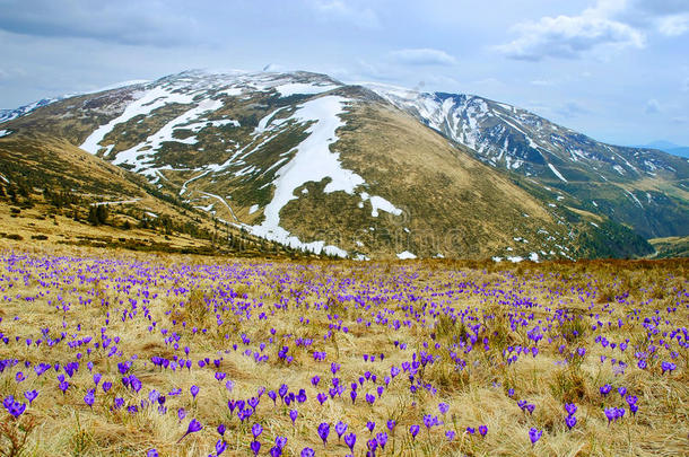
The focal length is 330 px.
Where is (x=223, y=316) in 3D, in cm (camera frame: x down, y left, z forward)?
(189, 261, 713)

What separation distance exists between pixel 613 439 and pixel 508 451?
0.94m

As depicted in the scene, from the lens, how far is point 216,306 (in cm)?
790

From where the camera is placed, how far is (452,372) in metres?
4.29

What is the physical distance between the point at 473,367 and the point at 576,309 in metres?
5.61

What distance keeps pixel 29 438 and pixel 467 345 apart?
5.19 m

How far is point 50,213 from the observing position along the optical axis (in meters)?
51.8

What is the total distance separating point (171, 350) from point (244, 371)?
1.52 metres

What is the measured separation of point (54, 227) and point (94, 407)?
53530 millimetres

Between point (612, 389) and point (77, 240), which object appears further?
point (77, 240)

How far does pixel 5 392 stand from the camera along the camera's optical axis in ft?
10.6

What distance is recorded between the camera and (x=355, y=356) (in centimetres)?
548

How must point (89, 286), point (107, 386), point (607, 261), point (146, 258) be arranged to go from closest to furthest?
1. point (107, 386)
2. point (89, 286)
3. point (607, 261)
4. point (146, 258)

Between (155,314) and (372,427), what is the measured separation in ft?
20.7

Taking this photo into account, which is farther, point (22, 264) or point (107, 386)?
point (22, 264)

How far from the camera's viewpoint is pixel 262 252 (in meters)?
62.1

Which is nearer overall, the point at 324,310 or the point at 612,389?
the point at 612,389

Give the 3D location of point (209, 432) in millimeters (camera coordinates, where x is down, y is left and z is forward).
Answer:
(1783, 1177, 2896)

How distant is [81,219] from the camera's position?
5503cm

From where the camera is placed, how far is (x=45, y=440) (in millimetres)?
2422

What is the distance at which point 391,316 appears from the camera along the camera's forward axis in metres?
7.96

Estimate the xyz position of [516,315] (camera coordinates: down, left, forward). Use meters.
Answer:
(1.95, -3.85, 7.43)

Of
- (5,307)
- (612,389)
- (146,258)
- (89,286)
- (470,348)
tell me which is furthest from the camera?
(146,258)
